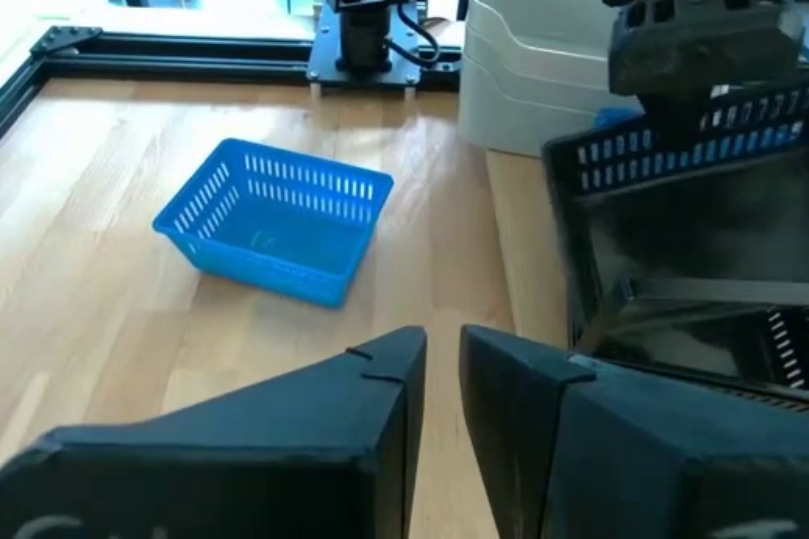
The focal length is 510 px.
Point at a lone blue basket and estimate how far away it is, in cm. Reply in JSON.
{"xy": [275, 225], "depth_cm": 46.6}
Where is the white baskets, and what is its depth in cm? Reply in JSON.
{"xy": [533, 55], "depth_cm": 39.7}
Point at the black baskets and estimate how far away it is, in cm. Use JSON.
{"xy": [719, 211], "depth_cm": 35.0}
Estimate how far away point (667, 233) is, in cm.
35.1
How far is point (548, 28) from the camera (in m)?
0.541
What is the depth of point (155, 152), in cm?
54.2
